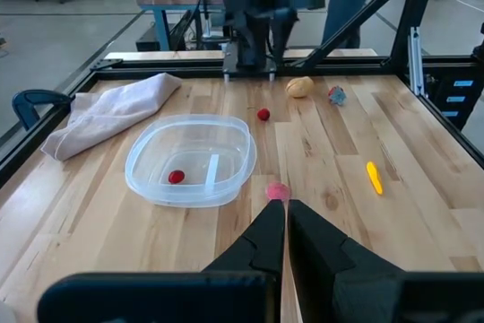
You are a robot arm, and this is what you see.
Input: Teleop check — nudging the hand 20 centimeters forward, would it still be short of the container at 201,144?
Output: Yes
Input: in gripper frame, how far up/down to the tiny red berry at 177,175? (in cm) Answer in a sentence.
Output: The up/down offset of the tiny red berry at 177,175 from the tool axis, in the tool frame, is 10.5 centimeters down.
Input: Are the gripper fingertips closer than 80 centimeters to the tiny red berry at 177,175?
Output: Yes
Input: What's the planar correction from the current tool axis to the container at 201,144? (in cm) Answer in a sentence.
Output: To line the gripper up with the container at 201,144 in its own frame, it should move 11.8 centimeters left and 8.3 centimeters down.
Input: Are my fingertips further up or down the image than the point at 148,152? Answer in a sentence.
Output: In the image, the fingertips appear further down.
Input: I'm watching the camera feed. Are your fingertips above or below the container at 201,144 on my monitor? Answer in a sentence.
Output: In the 2D image, the fingertips are below the container at 201,144.
